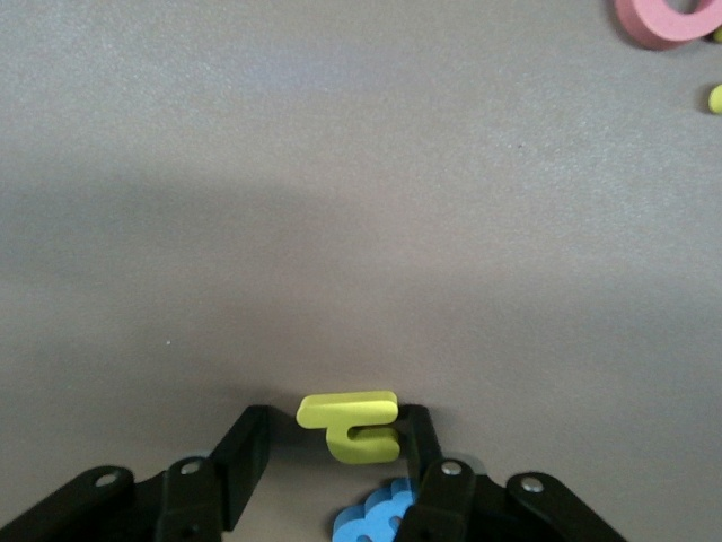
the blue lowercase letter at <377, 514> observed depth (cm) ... 15.1
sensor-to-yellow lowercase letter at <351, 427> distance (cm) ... 14.7
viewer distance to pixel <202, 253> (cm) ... 14.0
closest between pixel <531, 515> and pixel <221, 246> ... pixel <531, 515>
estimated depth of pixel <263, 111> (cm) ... 13.2
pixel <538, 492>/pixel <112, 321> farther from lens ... pixel <112, 321>
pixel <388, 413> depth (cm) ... 14.3
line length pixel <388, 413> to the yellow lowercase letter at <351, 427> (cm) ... 1.4
